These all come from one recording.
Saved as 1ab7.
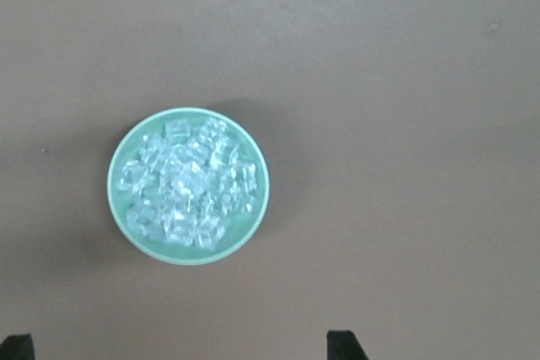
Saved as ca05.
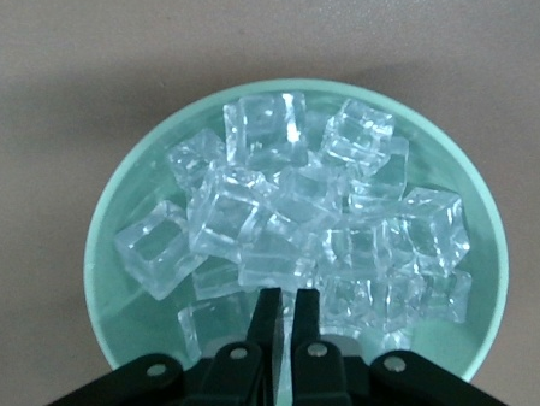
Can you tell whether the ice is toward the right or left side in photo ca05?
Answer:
left
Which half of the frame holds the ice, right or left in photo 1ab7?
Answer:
left
